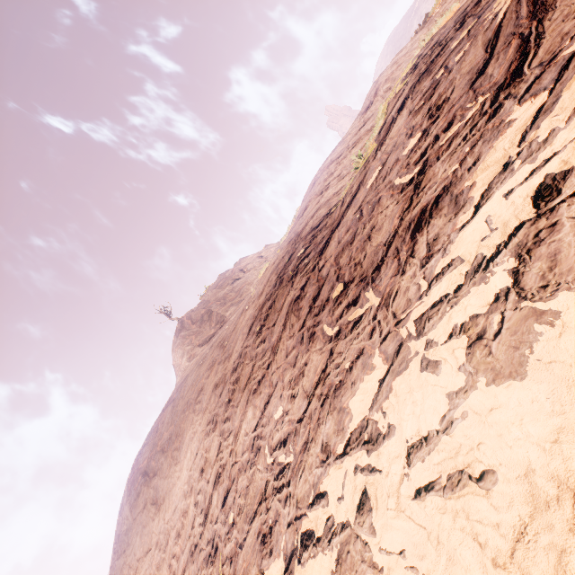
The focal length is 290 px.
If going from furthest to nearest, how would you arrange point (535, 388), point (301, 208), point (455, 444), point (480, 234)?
point (301, 208), point (480, 234), point (455, 444), point (535, 388)

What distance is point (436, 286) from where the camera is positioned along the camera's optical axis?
2961 millimetres

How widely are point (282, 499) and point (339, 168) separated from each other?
10.9 m

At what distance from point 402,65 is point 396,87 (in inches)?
217

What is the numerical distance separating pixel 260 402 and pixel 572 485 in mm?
7142

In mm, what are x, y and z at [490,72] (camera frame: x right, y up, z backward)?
(2724, 2893, -3865)

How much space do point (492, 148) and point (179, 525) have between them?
50.4 feet

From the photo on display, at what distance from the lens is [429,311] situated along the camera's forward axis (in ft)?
9.43

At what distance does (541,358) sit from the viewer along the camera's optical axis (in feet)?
5.20

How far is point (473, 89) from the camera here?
13.4 feet

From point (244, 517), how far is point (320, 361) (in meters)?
3.89

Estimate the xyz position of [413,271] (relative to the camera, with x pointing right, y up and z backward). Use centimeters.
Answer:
(157, 20, -358)

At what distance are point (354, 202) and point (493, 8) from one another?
12.9ft

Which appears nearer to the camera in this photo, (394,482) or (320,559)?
(394,482)

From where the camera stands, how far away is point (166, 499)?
1377 centimetres

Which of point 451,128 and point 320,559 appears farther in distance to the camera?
point 451,128

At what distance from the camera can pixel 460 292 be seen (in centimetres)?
254

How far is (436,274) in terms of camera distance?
305cm

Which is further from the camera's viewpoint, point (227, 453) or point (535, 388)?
point (227, 453)

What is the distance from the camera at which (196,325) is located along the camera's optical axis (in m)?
30.8

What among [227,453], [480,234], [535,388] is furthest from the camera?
[227,453]

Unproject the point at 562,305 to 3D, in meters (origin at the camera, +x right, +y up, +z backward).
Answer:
(1.51, -0.10, -1.57)

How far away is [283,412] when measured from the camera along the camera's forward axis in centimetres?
610
